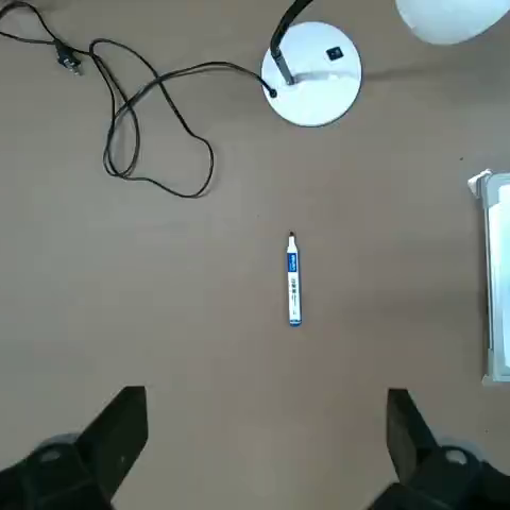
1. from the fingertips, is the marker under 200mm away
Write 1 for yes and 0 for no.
0
